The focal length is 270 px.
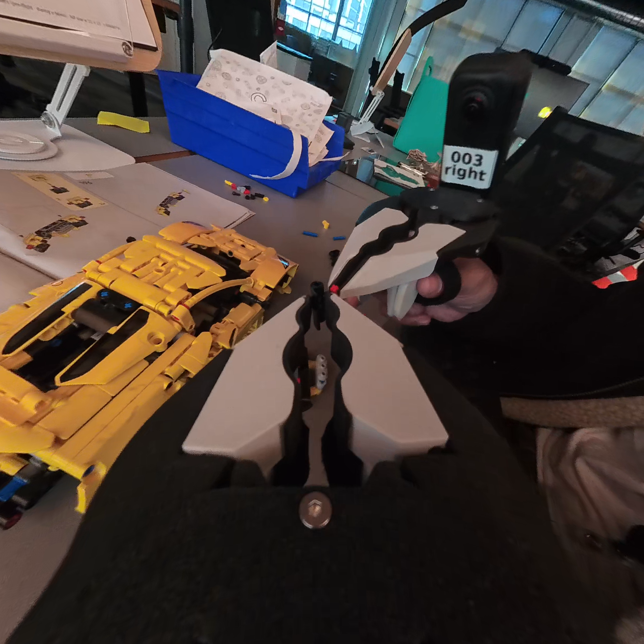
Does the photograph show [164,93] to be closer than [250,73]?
Yes

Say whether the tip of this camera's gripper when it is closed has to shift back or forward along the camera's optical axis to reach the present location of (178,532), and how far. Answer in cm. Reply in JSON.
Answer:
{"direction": "back", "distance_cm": 10.6}

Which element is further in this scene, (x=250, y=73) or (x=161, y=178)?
(x=250, y=73)

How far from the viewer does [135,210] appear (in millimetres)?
328

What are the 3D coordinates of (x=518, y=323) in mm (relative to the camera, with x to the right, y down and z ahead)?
(200, 2, 276)

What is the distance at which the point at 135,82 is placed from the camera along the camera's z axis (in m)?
1.75

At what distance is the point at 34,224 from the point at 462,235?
14.22 inches

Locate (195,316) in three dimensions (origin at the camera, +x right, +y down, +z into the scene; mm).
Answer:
(-91, -4, 194)

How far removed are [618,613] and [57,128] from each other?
30.21 inches

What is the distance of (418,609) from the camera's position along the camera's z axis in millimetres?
39

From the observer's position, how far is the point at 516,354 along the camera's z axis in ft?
0.96

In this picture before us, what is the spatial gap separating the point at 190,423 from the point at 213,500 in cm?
2.4

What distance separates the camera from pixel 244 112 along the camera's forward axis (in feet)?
1.42

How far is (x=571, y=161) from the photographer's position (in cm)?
94.3

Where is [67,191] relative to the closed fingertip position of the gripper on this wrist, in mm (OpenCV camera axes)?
(-285, -132, 150)

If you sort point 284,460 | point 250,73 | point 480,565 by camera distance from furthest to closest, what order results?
point 250,73
point 284,460
point 480,565

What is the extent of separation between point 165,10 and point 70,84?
1920 millimetres

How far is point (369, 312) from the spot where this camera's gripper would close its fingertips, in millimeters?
187

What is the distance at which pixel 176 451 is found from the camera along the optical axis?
63mm

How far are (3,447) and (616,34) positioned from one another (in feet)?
25.24

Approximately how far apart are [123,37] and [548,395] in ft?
2.01

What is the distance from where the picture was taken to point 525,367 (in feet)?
0.94

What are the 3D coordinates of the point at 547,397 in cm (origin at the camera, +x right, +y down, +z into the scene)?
(22.3, 7.5, 26.7)

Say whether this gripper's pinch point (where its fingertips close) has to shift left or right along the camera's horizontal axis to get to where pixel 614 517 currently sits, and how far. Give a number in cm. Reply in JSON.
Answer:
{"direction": "right", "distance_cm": 22.6}

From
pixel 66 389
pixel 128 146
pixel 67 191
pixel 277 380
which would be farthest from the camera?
pixel 128 146

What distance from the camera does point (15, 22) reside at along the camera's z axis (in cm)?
23.4

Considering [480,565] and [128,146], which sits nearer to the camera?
[480,565]
